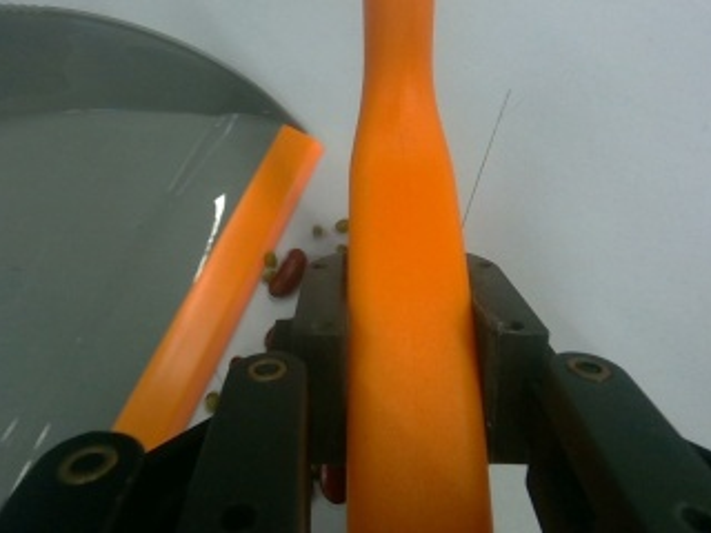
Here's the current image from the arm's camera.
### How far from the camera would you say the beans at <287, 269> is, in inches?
6.3 in

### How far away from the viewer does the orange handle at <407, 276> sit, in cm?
9.0 cm

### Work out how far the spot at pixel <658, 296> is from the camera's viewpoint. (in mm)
163 mm

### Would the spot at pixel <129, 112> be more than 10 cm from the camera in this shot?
Yes

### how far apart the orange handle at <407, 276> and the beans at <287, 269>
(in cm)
7.9 cm

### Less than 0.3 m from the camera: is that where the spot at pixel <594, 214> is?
Yes

